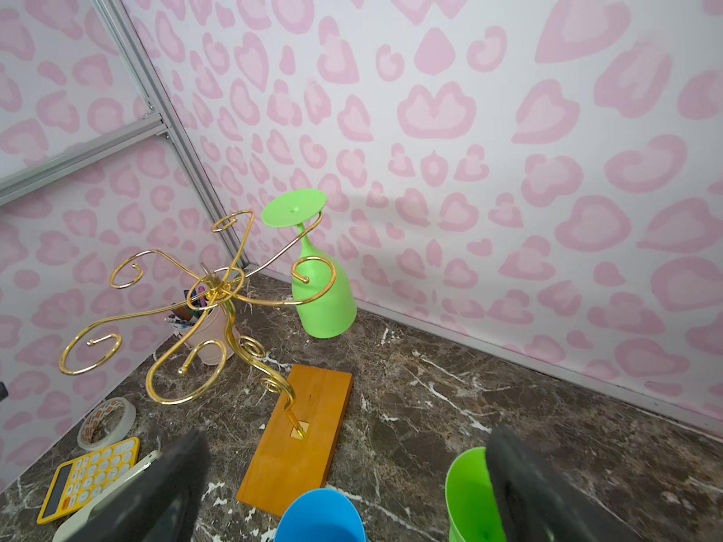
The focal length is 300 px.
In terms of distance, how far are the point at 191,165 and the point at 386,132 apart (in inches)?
20.62

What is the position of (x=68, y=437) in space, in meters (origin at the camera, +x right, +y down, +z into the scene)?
(-0.580, 0.306, 0.564)

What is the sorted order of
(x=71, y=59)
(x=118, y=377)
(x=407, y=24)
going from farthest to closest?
(x=118, y=377)
(x=71, y=59)
(x=407, y=24)

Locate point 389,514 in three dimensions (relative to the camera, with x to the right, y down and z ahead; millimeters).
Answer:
(36, 303, 407)

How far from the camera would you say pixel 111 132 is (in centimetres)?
58.6

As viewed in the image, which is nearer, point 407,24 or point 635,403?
point 407,24

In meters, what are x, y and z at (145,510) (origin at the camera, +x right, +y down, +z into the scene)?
(-0.048, 0.050, 0.064)

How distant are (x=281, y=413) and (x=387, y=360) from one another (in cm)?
20.8

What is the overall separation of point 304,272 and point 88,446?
539 mm

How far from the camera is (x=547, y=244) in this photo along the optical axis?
16.67 inches

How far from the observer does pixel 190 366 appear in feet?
2.087

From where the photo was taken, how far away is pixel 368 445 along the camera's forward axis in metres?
0.472

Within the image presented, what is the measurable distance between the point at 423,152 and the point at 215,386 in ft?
1.819

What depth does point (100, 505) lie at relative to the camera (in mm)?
432

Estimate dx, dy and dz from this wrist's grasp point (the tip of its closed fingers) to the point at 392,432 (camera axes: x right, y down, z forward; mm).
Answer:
(52, 186, 385)

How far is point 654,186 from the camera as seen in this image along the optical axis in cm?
33.1

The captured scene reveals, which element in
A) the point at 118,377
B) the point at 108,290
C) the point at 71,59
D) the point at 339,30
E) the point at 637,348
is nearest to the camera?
the point at 339,30

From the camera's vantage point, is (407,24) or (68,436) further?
(68,436)

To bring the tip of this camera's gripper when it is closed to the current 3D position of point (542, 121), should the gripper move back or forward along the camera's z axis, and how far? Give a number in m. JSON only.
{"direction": "forward", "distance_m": 0.251}

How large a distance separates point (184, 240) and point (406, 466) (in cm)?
70.0

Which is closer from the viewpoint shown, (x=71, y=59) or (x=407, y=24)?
(x=407, y=24)

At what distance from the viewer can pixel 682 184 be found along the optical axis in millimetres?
319

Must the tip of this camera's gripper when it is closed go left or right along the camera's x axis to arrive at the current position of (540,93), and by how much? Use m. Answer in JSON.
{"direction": "right", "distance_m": 0.193}

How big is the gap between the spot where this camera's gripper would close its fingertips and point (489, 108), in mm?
385

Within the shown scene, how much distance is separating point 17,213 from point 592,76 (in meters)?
0.857

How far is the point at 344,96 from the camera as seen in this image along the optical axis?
0.446 meters

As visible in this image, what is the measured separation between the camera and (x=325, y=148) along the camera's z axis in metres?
0.516
